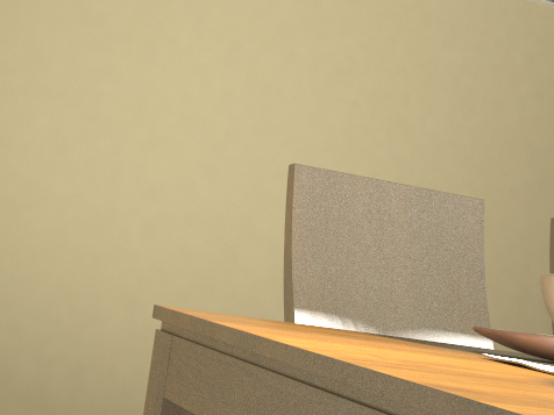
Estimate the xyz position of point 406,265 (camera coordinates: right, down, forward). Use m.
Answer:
(0.20, 0.09, 1.62)

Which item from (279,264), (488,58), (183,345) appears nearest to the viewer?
(183,345)

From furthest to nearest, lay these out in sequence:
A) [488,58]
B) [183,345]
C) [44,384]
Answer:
[488,58], [44,384], [183,345]

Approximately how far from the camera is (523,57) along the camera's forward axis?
471 cm

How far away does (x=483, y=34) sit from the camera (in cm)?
462

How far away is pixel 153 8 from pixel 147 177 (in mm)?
661

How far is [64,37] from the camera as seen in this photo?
3.84 metres

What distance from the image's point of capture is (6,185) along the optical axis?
375cm

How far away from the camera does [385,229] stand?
5.31 feet

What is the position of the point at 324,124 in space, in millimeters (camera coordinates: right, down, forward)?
(192, -341, 4302)

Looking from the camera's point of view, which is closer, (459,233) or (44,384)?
(459,233)

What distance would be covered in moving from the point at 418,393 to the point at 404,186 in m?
0.94

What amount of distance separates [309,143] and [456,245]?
2616 mm

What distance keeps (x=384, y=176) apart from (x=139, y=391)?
137cm

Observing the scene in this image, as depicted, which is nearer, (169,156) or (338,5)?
(169,156)

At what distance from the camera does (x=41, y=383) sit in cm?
381

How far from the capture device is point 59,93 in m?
3.84

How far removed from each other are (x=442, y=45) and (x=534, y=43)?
1.55 ft

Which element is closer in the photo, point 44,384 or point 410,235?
point 410,235

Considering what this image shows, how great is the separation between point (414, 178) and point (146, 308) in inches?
51.3

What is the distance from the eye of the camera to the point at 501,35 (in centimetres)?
466

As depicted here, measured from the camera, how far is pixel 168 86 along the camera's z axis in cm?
402

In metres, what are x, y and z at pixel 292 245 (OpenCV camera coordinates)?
(0.02, 0.06, 1.53)
